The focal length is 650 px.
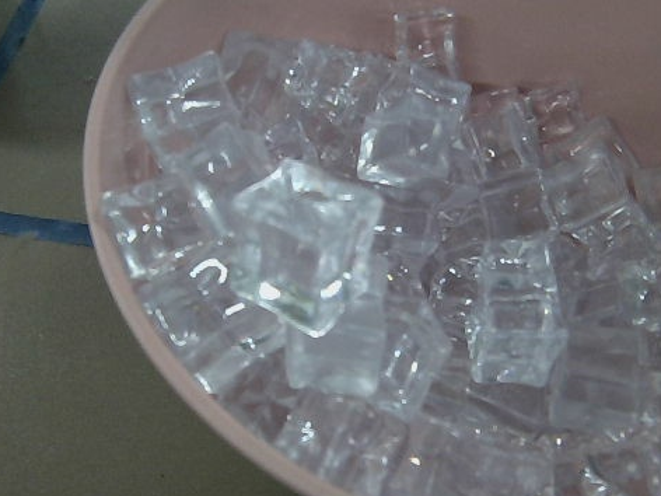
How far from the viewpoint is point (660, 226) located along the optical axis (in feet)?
0.685

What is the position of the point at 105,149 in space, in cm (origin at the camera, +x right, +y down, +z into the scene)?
(-5.2, -2.3, 15.4)

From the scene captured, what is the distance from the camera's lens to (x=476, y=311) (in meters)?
0.184

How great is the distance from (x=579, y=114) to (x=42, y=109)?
0.714ft

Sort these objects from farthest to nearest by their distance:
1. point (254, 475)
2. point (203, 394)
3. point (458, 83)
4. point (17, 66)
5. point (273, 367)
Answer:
point (17, 66), point (458, 83), point (254, 475), point (273, 367), point (203, 394)

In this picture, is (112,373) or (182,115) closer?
(182,115)

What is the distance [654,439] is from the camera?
16.7 cm

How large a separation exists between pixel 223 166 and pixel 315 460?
83 millimetres

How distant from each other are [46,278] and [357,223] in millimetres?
131

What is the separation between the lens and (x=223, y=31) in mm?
204

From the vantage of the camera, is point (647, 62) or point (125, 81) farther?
point (647, 62)

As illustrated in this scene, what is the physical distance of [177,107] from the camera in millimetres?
180

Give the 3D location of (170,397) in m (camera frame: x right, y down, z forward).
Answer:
(-0.054, 0.050, 0.218)

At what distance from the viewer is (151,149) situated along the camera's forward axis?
0.173m

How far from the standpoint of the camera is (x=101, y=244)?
140 millimetres

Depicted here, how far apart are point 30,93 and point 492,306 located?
0.220 m

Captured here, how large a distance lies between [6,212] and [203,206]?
0.123 meters

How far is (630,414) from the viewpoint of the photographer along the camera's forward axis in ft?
0.560

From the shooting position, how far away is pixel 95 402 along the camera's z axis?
0.707 feet

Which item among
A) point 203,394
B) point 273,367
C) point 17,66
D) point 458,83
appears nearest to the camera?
point 203,394

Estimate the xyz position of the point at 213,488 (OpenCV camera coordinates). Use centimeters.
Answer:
(-3.7, 7.6, 20.3)

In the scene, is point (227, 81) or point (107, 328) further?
point (107, 328)

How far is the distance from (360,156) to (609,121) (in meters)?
0.097
